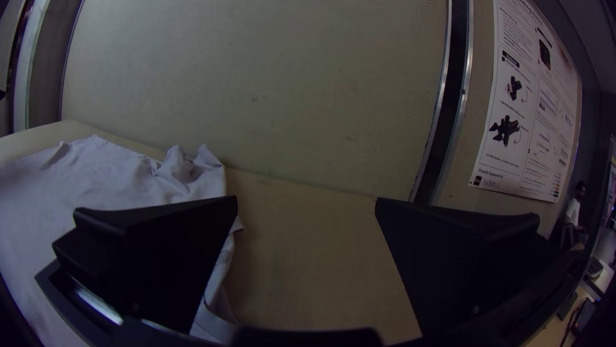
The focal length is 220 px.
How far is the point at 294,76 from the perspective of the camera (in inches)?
21.03

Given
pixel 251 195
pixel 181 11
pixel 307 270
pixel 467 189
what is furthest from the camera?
pixel 467 189

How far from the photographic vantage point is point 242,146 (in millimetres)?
560

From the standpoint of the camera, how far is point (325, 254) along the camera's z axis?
30.1 cm

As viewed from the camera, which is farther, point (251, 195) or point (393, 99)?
point (393, 99)

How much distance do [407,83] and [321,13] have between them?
0.977ft

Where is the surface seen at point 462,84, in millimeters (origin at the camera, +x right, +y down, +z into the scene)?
(466, -186, 523)

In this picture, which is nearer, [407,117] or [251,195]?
[251,195]

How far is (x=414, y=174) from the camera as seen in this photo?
0.59 metres

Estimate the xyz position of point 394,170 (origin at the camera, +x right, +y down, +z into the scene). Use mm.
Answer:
(244, 67, 582)

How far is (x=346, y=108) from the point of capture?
55.1cm

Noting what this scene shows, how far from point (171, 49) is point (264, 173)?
460mm

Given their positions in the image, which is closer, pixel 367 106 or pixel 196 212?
pixel 196 212

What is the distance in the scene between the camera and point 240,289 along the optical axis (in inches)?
7.82

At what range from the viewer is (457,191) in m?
0.59

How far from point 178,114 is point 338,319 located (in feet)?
1.98

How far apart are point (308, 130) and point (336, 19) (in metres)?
0.30

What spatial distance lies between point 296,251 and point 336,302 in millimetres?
103

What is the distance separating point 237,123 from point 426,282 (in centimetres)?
54.9

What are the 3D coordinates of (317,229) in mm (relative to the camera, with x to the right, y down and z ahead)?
(19, 145, 366)

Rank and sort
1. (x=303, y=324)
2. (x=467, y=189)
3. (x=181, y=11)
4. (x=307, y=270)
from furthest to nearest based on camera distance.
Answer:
1. (x=467, y=189)
2. (x=181, y=11)
3. (x=307, y=270)
4. (x=303, y=324)

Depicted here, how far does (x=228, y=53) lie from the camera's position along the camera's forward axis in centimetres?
51.8

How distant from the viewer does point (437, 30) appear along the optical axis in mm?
505
